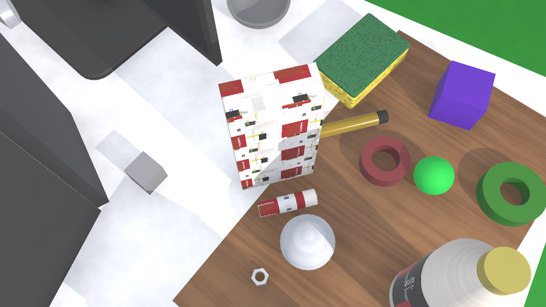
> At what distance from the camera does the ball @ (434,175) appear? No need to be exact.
50 cm
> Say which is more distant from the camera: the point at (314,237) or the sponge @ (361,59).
the sponge @ (361,59)
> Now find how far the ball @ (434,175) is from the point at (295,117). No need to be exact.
19 cm
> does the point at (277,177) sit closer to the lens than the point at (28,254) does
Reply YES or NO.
NO
